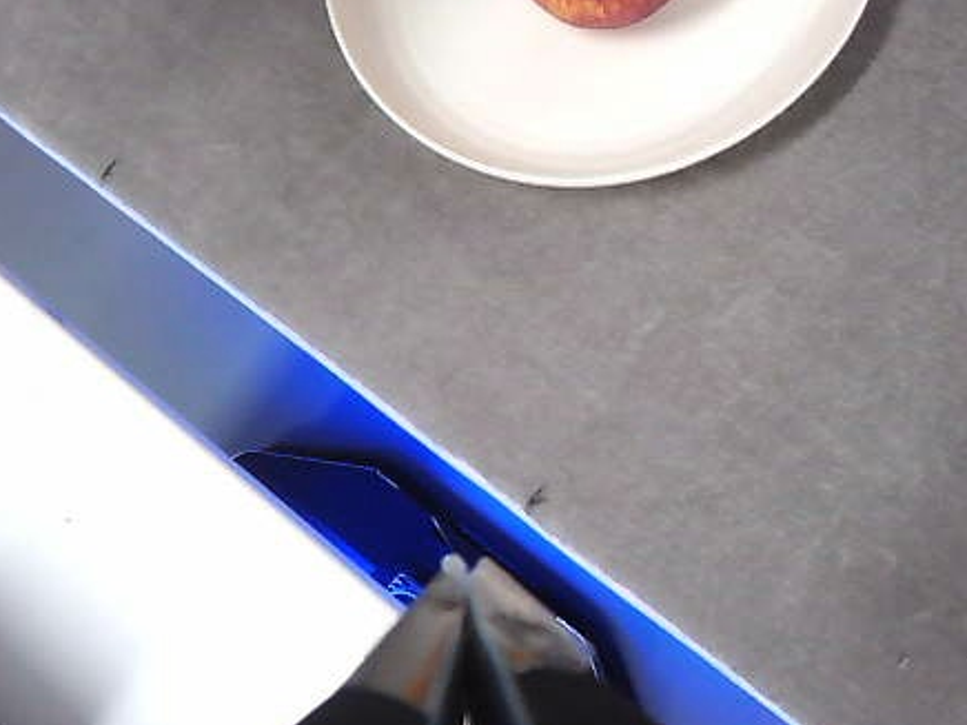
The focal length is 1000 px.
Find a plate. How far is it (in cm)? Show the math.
Pixel: (528, 98)
Edges: (333, 28), (852, 28)
Span in pixels = 852 - 333 = 519 px
Physical span: about 18.3 cm
Distance from the camera = focal length * physical span / span in pixels = 1000 * 18.3 / 519 = 35.3 cm
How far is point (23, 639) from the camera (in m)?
0.37
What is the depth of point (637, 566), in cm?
33.8
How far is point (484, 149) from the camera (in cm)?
36.6
